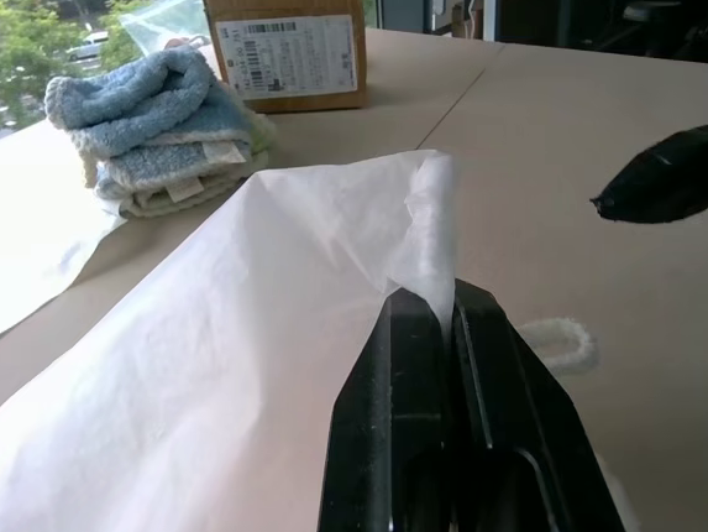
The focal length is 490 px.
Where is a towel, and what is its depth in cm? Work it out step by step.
Pixel: (166, 140)
Opposite edges: (79, 153), (248, 110)
Size in pixels = sqrt((248 - 79)^2 + (153 - 110)^2) = 174 px
Real size ≈ 11.6 cm
Depth = focal length * real size / size in pixels = 490 * 11.6 / 174 = 32.7 cm
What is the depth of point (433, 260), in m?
0.086
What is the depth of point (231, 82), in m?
0.441
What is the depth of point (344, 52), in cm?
43.1
